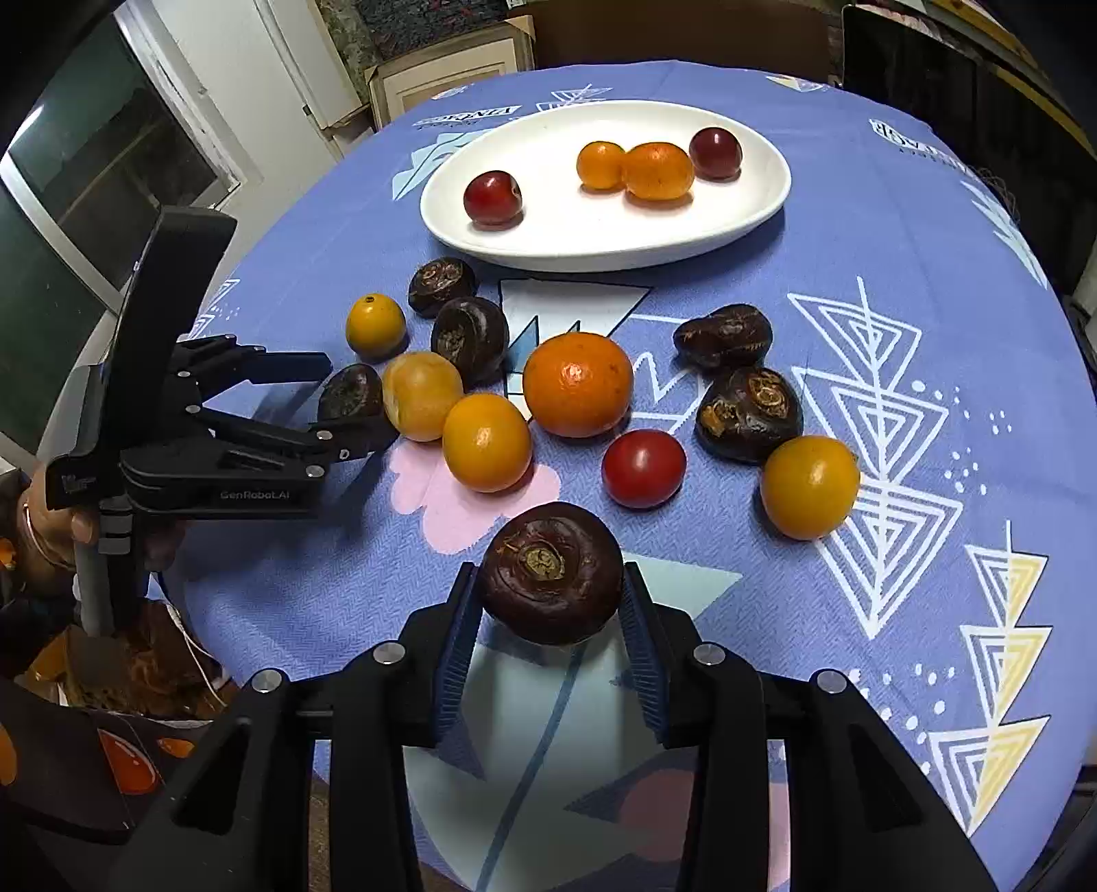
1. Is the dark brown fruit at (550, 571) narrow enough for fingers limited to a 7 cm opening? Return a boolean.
True
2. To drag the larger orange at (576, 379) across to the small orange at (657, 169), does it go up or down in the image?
Up.
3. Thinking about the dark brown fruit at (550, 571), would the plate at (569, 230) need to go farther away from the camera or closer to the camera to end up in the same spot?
Closer.
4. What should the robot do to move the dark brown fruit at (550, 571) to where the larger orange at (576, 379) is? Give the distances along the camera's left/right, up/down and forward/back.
Right by 1.0 cm; up by 6.0 cm; forward by 4.2 cm.
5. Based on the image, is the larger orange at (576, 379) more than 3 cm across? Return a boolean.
True
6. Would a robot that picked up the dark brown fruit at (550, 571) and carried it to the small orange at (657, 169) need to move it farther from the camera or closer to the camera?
Farther.
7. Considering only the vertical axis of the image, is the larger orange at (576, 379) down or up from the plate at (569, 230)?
Down.
